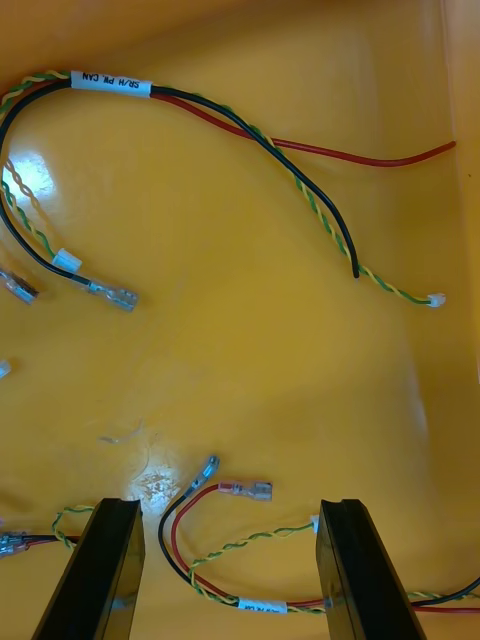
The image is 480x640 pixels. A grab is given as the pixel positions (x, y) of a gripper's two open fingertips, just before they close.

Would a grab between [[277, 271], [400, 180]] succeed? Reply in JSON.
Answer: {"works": true}

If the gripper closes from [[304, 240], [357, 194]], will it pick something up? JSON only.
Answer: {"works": true}

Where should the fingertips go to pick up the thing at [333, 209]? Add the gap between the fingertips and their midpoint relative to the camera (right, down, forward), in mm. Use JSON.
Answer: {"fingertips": [[295, 221], [345, 177]], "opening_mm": 21, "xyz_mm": [29, -39, 128]}

